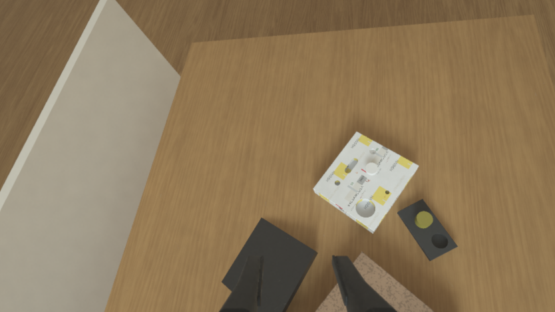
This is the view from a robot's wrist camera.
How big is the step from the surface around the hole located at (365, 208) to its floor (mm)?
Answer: 11
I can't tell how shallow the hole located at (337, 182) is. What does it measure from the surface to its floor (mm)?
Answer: 8
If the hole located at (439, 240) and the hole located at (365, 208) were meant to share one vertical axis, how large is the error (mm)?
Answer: 101
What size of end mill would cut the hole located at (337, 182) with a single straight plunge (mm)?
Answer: 8
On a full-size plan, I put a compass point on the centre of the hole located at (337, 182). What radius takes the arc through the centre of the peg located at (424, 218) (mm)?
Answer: 125
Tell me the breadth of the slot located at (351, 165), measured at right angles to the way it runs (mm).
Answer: 10
